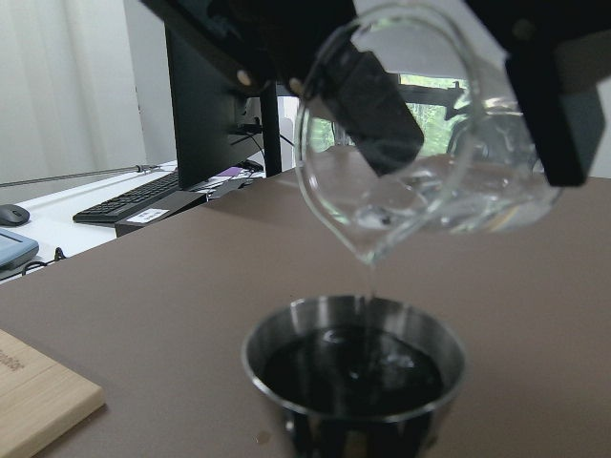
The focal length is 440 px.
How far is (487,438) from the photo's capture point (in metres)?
0.335

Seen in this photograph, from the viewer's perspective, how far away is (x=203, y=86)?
34.72 inches

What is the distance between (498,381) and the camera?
393mm

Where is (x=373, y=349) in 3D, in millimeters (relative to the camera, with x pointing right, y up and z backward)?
(26, -45, -170)

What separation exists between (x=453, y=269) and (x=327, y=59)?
1.660ft

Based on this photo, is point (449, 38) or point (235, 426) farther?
point (235, 426)

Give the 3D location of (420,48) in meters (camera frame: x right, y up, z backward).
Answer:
(0.035, 0.056, -0.135)

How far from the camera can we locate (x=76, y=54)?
2263mm

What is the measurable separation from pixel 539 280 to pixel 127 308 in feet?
1.667

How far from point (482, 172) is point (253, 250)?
0.531 m

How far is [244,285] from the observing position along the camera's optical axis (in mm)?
564

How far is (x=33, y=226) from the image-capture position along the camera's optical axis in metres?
1.052

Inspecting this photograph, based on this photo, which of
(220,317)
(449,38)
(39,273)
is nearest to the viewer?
(449,38)

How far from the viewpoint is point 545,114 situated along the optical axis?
0.106 m

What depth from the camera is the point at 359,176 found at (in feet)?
0.503

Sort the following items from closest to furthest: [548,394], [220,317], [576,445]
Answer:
[576,445], [548,394], [220,317]

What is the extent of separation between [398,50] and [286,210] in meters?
0.699

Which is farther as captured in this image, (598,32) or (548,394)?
(548,394)

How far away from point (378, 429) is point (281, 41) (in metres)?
0.120

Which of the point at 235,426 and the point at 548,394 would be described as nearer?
the point at 235,426

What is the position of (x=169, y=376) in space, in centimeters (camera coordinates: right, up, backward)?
(-12.5, -13.3, -40.7)

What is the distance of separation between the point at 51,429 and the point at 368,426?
0.310 meters

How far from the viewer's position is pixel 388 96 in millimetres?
144
